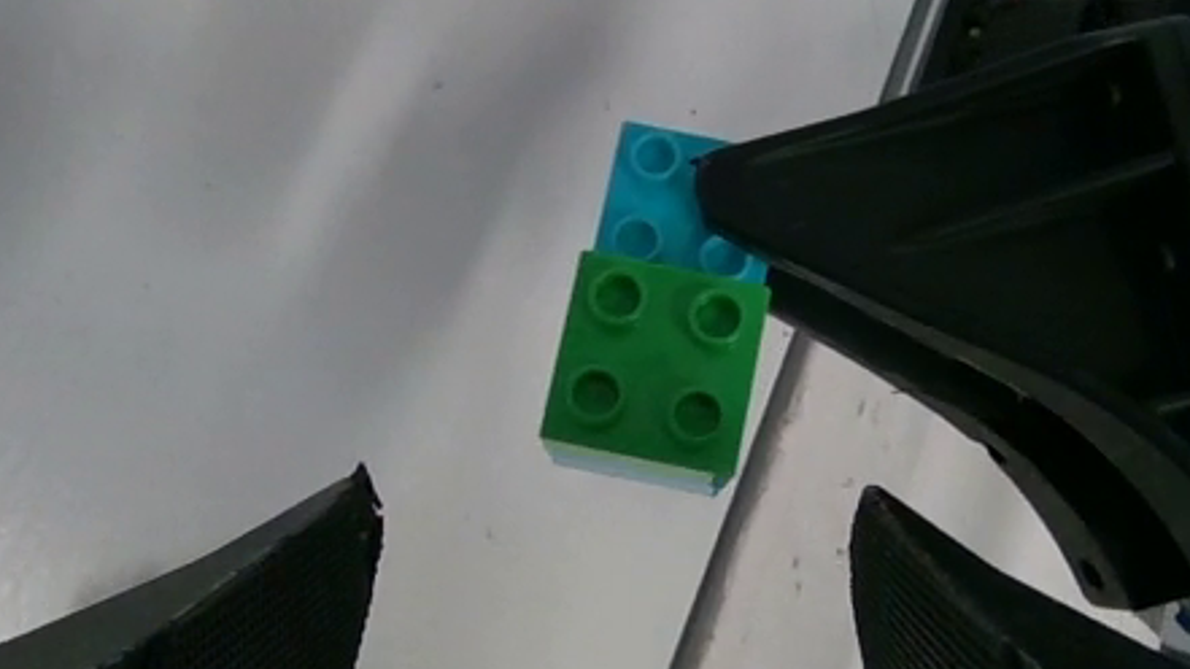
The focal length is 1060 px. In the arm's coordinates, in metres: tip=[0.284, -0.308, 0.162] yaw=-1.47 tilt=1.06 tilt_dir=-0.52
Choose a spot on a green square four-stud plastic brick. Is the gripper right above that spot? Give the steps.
Green square four-stud plastic brick: at (662, 341)
Spot straight below the gripper: (176, 406)
Error right in the image ~ 0.019 m
Error up in the image ~ 0.021 m
Image right, in the arm's axes = (cos(yaw), sin(yaw)) = (cos(-1.47), sin(-1.47)) = (0.101, -0.995)
Image up, in the arm's axes = (-sin(yaw), cos(yaw)) = (0.995, 0.101)
Move = error right * image right + error up * image up = 0.019 * (0.101, -0.995) + 0.021 * (0.995, 0.101) = (0.023, -0.017) m
Goal = tip + move = (0.284, -0.308) + (0.023, -0.017) = (0.307, -0.325) m
Distance to move = sqrt(0.023**2 + (-0.017)**2) = 0.029 m
Lined up (within 0.02 m)? 0.029 >= 0.02, so no
